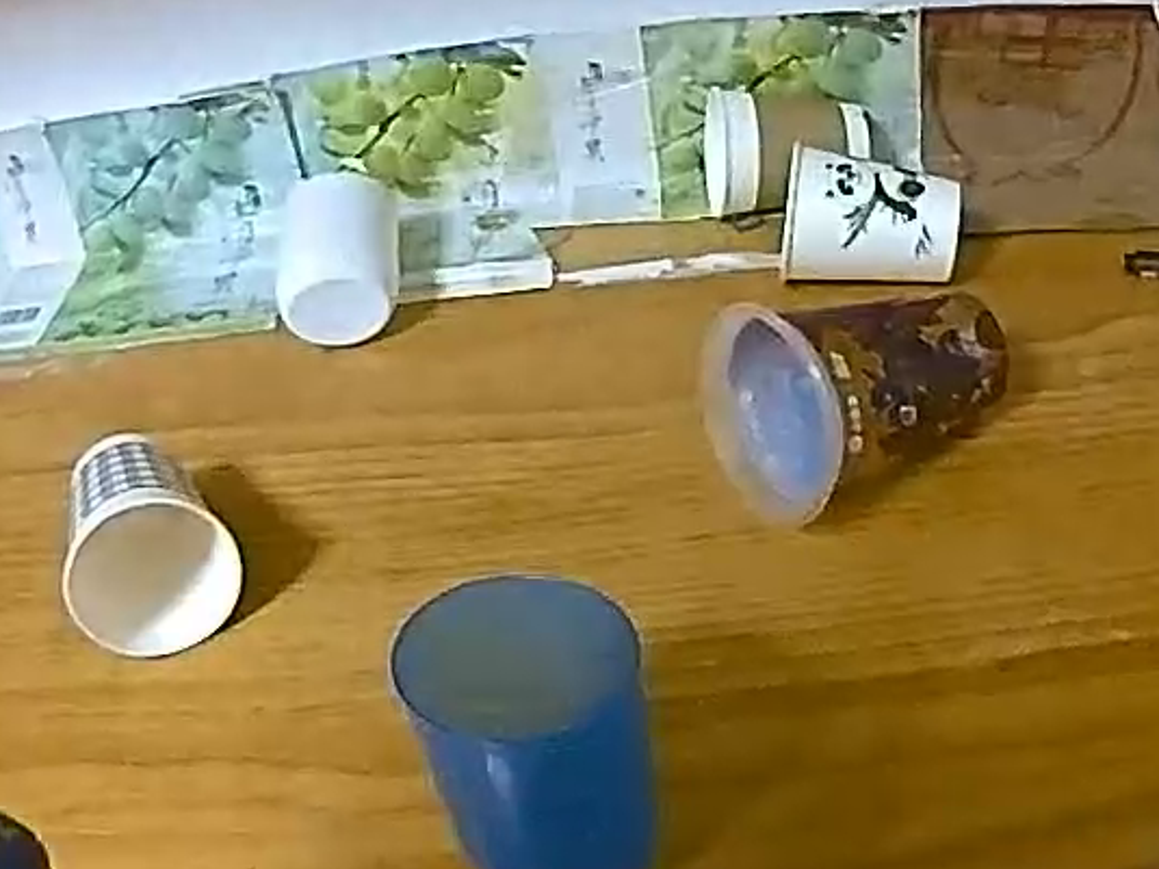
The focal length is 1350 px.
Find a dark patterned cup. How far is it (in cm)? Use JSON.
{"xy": [848, 397], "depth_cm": 49.5}
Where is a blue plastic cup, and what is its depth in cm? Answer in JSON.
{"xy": [534, 766], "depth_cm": 35.0}
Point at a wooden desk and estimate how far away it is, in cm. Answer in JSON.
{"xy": [1032, 852], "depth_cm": 40.1}
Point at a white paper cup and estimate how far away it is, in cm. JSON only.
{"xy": [148, 549], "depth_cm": 50.5}
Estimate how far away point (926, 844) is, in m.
0.41
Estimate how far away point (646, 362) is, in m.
0.64
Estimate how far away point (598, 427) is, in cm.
60.2
